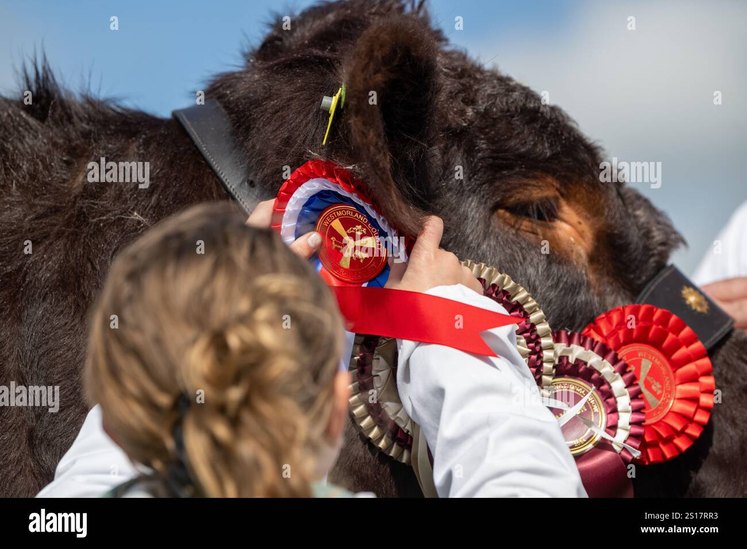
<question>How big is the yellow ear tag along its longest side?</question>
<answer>2.6 inches</answer>
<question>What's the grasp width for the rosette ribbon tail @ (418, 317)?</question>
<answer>1.8 inches</answer>
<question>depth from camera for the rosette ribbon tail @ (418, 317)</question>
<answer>39.8 inches</answer>
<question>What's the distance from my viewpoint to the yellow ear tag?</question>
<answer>42.0 inches</answer>
